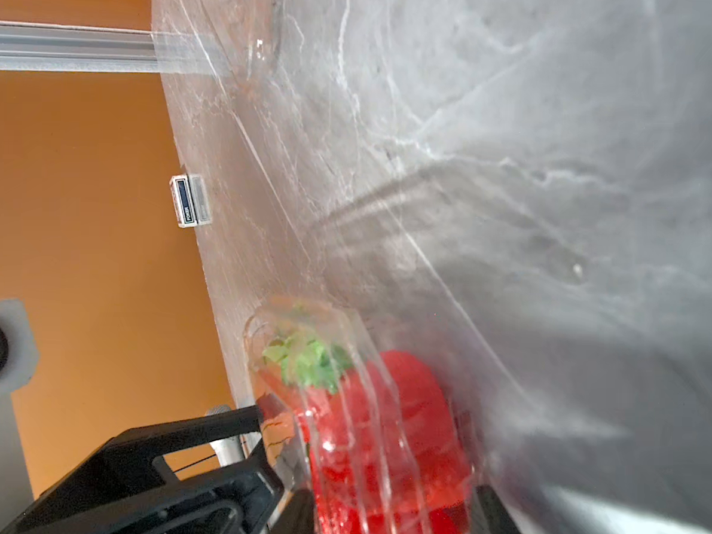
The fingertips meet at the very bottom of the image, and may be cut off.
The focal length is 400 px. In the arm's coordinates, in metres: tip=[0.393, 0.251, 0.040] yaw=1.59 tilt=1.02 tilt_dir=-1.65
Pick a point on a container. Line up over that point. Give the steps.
Container: pixel (378, 464)
Spot straight below the gripper: (482, 461)
Error right in the image ~ -0.012 m
Error up in the image ~ 0.001 m
Image right, in the arm's axes = (cos(yaw), sin(yaw)) = (cos(1.59), sin(1.59)) = (-0.019, 1.000)
Image up, in the arm's axes = (-sin(yaw), cos(yaw)) = (-1.000, -0.019)
Move = error right * image right + error up * image up = -0.012 * (-0.019, 1.000) + 0.001 * (-1.000, -0.019) = (-0.001, -0.012) m
New position = tip + move = (0.393, 0.251) + (-0.001, -0.012) = (0.392, 0.239) m
Length of the move = sqrt((-0.001)**2 + (-0.012)**2) = 0.012 m
Already lined up (within 0.02 m)? 0.012 < 0.02, so yes
